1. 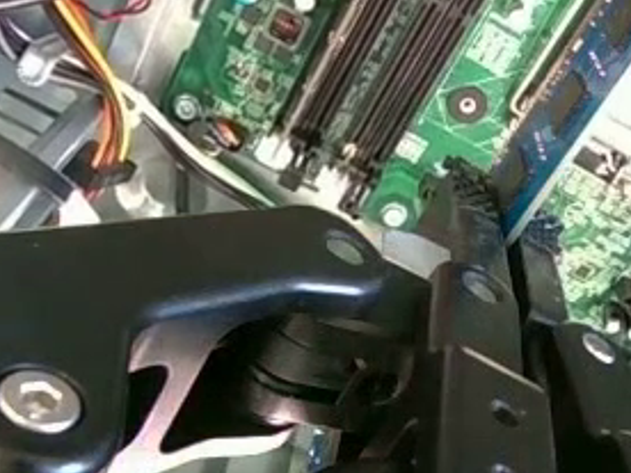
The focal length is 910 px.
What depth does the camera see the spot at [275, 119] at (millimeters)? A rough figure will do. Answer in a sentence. Looking through the camera, the spot at [275, 119] is about 279mm away.
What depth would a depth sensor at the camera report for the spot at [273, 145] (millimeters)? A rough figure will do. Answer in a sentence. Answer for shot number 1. Looking through the camera, the spot at [273, 145] is about 284mm away.
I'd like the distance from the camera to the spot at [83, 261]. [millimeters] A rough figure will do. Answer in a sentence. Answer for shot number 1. The spot at [83, 261] sits 92mm from the camera.
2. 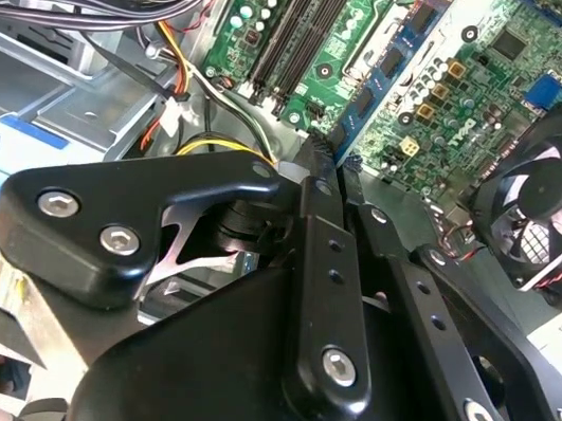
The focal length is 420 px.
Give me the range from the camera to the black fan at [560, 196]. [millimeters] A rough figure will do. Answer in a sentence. Measured from the camera, the black fan at [560, 196] is 232mm away.
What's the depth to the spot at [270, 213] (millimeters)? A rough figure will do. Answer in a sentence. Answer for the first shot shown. In camera coordinates, the spot at [270, 213] has a depth of 114mm.
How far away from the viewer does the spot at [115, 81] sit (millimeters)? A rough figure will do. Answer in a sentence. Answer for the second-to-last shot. The z-distance from the camera to the spot at [115, 81] is 261mm.
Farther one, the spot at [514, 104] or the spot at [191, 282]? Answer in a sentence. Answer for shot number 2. When the spot at [514, 104] and the spot at [191, 282] are compared by camera distance, the farther is the spot at [514, 104].
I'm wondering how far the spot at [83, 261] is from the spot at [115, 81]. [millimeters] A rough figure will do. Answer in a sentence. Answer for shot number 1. The real-world distance between the spot at [115, 81] and the spot at [83, 261] is approximately 178mm.
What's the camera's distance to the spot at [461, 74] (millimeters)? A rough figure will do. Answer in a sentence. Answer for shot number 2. Measured from the camera, the spot at [461, 74] is 295mm away.
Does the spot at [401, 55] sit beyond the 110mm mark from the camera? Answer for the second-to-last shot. yes
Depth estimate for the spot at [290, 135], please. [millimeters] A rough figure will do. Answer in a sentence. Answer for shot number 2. Relative to the camera, the spot at [290, 135] sits at a depth of 347mm.
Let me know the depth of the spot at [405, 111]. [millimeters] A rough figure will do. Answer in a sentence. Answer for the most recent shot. The distance from the camera to the spot at [405, 111] is 318mm.
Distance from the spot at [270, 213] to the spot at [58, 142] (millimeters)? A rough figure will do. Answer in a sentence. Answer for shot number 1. The distance of the spot at [58, 142] from the spot at [270, 213] is about 150mm.
